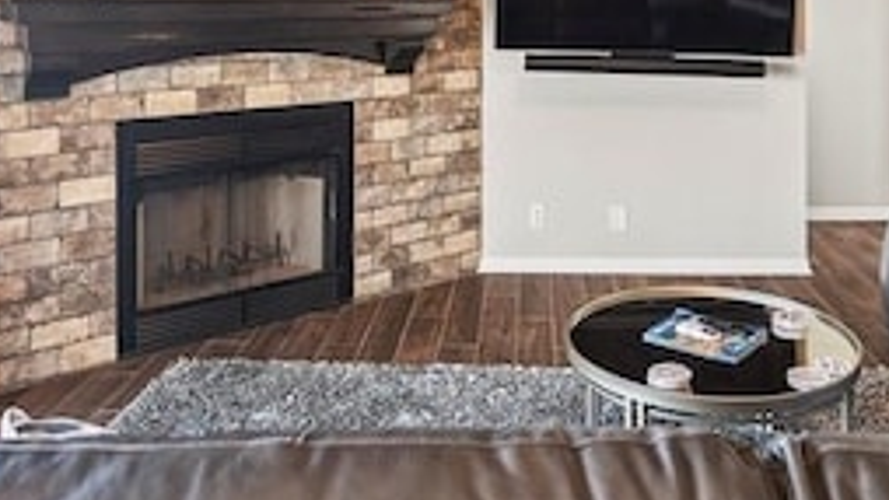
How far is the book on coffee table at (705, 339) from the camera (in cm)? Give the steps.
Endpoints: (651, 324), (760, 348)
Physical size ≈ 31.1 cm
Size in the image = √((760 - 651)² + (348 - 324)²) = 112 px
Focal length ≈ 1130 px
Distance = focal length × physical size / size in the image = 1130 × 31.1 / 112 = 313.8 cm
